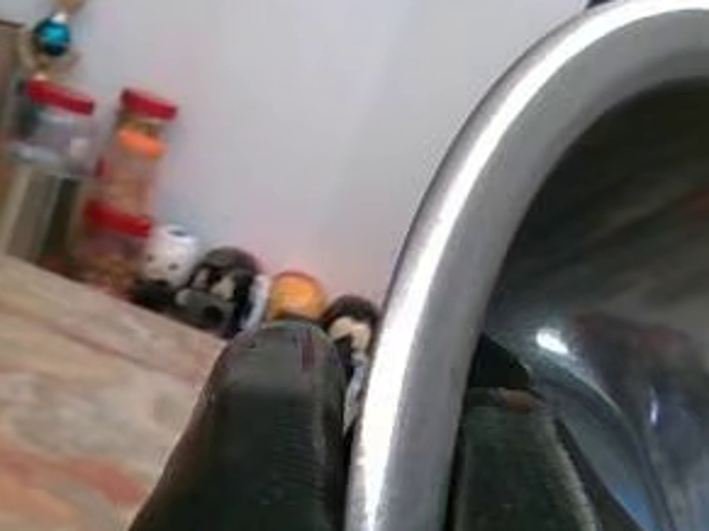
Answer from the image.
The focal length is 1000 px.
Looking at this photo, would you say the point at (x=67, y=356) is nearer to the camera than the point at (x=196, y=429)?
Nope.

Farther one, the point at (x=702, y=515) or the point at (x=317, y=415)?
point at (x=702, y=515)

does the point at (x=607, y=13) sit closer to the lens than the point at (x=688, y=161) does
Yep.

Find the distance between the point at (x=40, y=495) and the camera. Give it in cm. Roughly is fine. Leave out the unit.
53

